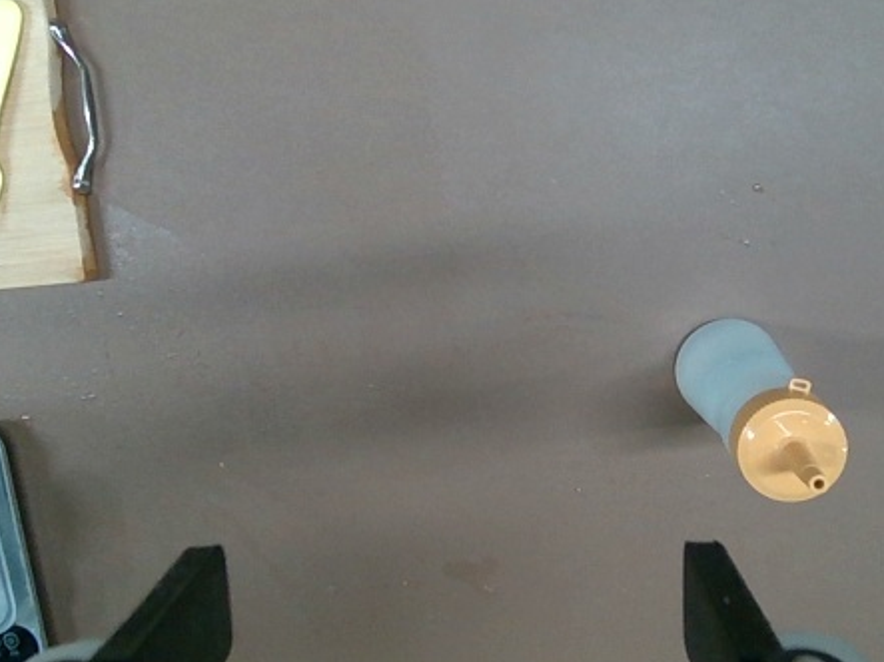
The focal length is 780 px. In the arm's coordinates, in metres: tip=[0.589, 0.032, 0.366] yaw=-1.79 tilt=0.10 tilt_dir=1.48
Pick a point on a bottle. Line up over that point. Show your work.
Bottle: pixel (787, 439)
Going straight down, the gripper lands at: (540, 289)
Gap right in the picture ≈ 0.126 m
Gap up in the picture ≈ -0.051 m
Picture right, in the arm's axes = (cos(yaw), sin(yaw)) = (cos(-1.79), sin(-1.79)) = (-0.217, -0.976)
Picture up, in the arm's axes = (-sin(yaw), cos(yaw)) = (0.976, -0.217)
Move = gap right · picture right + gap up · picture up = 0.126 · (-0.217, -0.976) + (-0.051) · (0.976, -0.217) = (-0.077, -0.112) m
Target = tip + move = (0.589, 0.032) + (-0.077, -0.112) = (0.512, -0.080) m
Length of the move = √((-0.077)² + (-0.112)²) = 0.136 m
Lined up before the move (within 0.02 m)? 0.136 ≥ 0.02, so no
